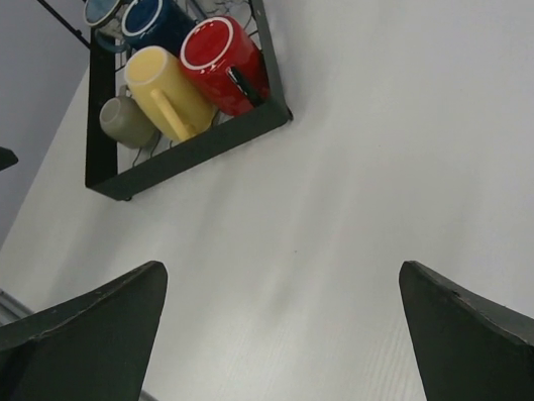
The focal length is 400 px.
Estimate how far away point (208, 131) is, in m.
0.459
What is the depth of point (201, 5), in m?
0.504
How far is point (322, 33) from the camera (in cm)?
51.9
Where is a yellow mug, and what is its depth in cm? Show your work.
Pixel: (165, 94)
Edges: (144, 111), (187, 78)
Size in the image = √((187 - 144)² + (111 - 78)²) = 54 px
Real size ≈ 6.5 cm
Distance from the camera = focal length · real size / size in the image = 400 · 6.5 / 54 = 48.1 cm
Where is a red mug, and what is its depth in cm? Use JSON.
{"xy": [221, 59], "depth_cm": 42.6}
